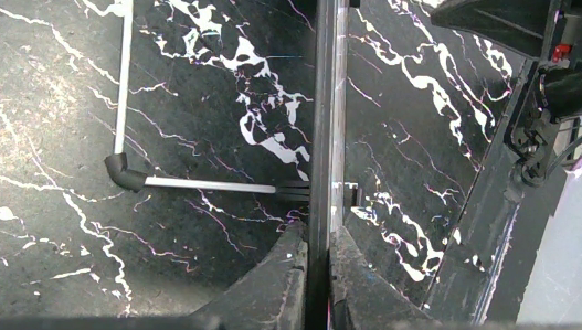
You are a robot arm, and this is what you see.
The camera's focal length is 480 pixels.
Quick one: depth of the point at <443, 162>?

Approximately 42.5 cm

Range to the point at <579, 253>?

Approximately 53.5 cm

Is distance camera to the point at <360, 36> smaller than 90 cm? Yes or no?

Yes

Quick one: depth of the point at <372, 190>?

Approximately 37.6 cm

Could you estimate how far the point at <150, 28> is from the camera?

Approximately 29.9 cm

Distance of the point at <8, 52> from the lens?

Approximately 25.7 cm

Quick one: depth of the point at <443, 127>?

Approximately 43.1 cm

